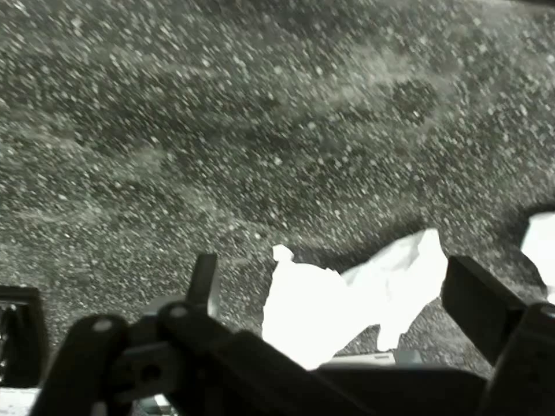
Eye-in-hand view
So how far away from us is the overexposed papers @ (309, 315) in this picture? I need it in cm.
About 36 cm

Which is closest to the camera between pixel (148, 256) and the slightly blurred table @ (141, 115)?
The slightly blurred table @ (141, 115)

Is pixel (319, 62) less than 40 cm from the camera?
Yes

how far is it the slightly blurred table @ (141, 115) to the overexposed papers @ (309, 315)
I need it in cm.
About 21 cm

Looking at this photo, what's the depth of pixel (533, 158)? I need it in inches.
About 13 in

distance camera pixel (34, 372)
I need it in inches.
About 17 in

